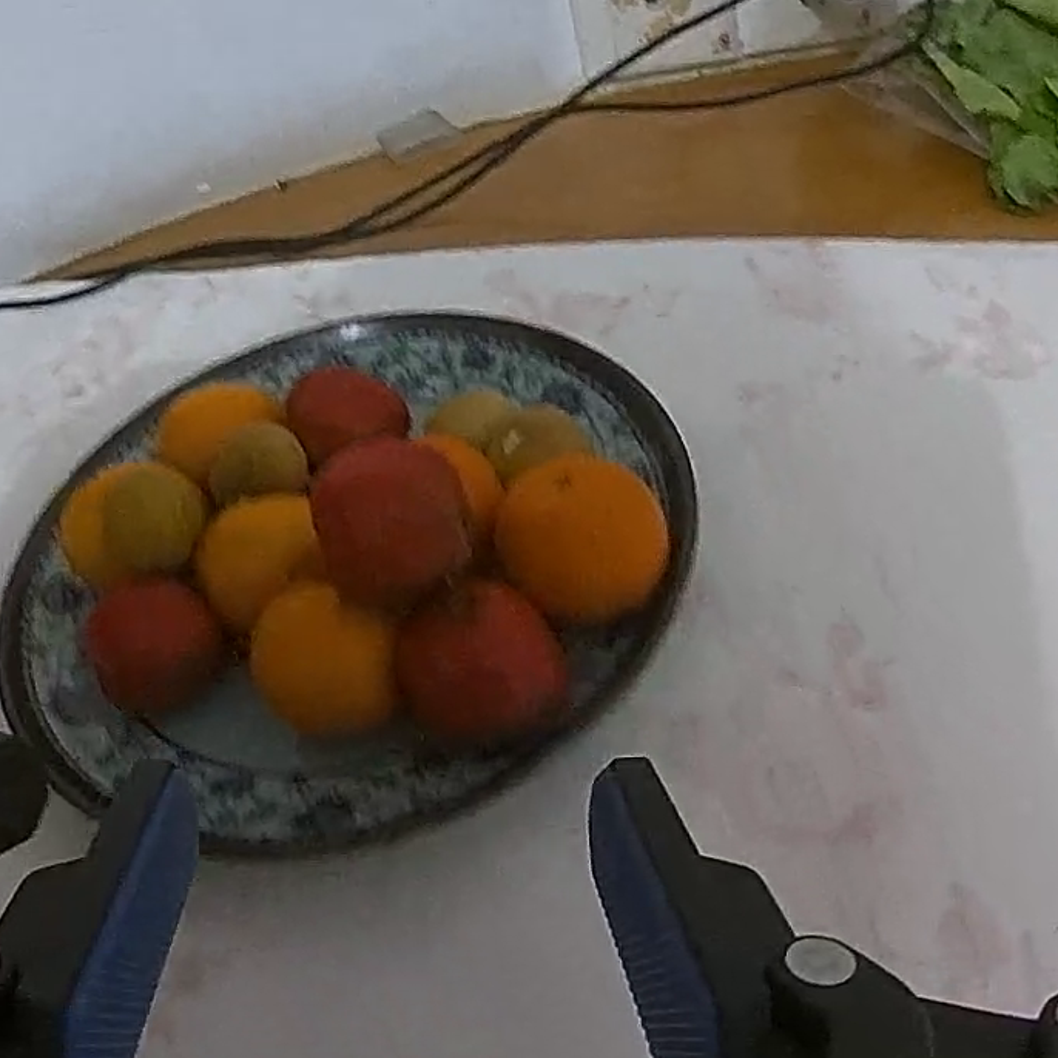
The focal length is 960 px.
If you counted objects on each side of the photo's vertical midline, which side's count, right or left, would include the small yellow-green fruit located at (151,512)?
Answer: left
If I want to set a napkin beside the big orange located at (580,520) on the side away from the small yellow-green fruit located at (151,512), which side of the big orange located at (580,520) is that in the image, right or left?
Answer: right
